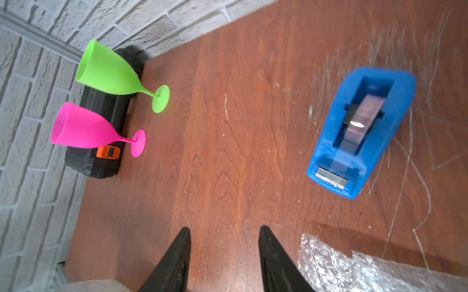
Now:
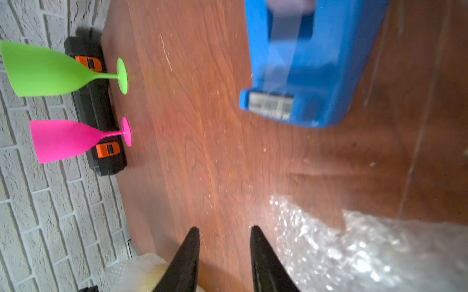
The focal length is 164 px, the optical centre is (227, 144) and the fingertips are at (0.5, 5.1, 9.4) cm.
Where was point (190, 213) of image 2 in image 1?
[199, 239]
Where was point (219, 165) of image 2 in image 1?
[251, 203]
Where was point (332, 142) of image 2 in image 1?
[348, 208]
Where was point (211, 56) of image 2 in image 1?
[271, 128]
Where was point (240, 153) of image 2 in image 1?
[275, 198]
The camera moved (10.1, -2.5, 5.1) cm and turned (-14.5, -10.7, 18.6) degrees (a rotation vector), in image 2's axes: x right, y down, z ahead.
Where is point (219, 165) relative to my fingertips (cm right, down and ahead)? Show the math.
Match in image 1: (251, 203)
Lens distortion: small
Corrected for the turn = (251, 203) rotated by (14.5, 10.7, -18.6) degrees = (292, 146)
Parallax in x = 292 - 219 = 73 px
Pixels from centre = 292 - 227 = 65 px
Depth = (focal length * move right - pixels from centre * move ahead) / parallax = (164 * 10.1 - 65 * 5.1) / 73 = (1656.4 - 331.5) / 73 = 1324.9 / 73 = 18.1 cm
Right of the camera = (x - centre x) * depth / focal length = (219 - 227) * 18.1 / 164 = -0.9 cm
Down from the camera = (y - centre y) * depth / focal length = (165 - 144) * 18.1 / 164 = 2.3 cm
From the fingertips = (right, down, depth) - fingertips = (-0.9, 2.3, 18.1) - (0.5, 5.1, 9.4) = (-1.4, -2.8, 8.7) cm
Between the fingers? no
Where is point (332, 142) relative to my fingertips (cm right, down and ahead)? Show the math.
Match in image 1: (348, 208)
Lens distortion: small
Corrected for the turn = (348, 208) rotated by (14.5, 10.7, -18.6) degrees = (407, 119)
Parallax in x = 407 - 332 = 75 px
Pixels from centre = 407 - 227 = 180 px
Depth = (focal length * move right - pixels from centre * move ahead) / parallax = (164 * 10.1 - 180 * 5.1) / 75 = (1656.4 - 918) / 75 = 738.4 / 75 = 9.8 cm
Right of the camera = (x - centre x) * depth / focal length = (332 - 227) * 9.8 / 164 = 6.3 cm
Down from the camera = (y - centre y) * depth / focal length = (142 - 144) * 9.8 / 164 = -0.1 cm
From the fingertips = (right, down, depth) - fingertips = (6.3, -0.1, 9.8) - (0.5, 5.1, 9.4) = (5.8, -5.2, 0.4) cm
Between the fingers? no
